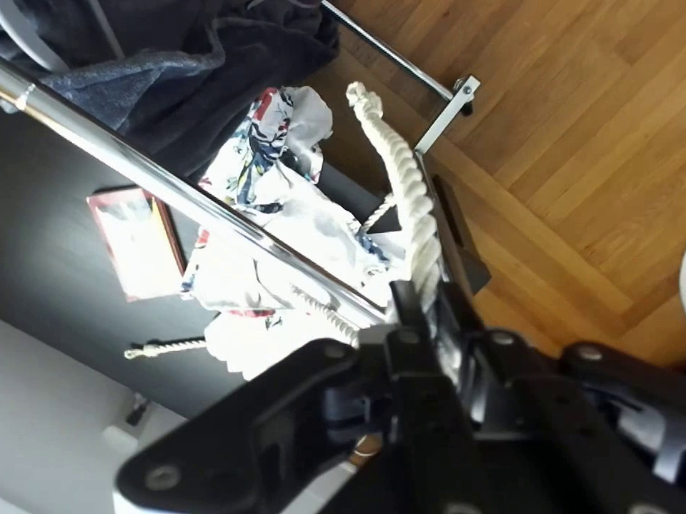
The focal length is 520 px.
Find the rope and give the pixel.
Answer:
(414,204)

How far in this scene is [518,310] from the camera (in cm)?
141.0

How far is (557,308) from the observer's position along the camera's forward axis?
1404 mm

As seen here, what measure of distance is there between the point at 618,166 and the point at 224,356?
3.265 feet

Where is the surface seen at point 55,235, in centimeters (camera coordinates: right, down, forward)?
(-43.1, -3.3, 77.4)

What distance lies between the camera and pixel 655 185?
125.3 centimetres

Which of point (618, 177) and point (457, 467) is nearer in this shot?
point (457, 467)

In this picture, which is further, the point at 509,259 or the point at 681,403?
the point at 509,259

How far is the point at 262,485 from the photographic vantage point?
0.288 feet

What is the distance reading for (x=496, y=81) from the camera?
1.156 m

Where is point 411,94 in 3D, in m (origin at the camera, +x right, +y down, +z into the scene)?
(0.150, -0.359, 1.163)

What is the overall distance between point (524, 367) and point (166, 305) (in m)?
0.772

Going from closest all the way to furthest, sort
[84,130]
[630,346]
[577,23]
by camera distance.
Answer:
[84,130]
[577,23]
[630,346]

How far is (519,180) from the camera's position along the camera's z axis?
125.1 centimetres

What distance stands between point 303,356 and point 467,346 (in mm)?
45

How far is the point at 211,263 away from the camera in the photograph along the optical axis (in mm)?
712

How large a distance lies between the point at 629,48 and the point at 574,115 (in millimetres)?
162

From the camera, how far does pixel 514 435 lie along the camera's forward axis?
0.103m
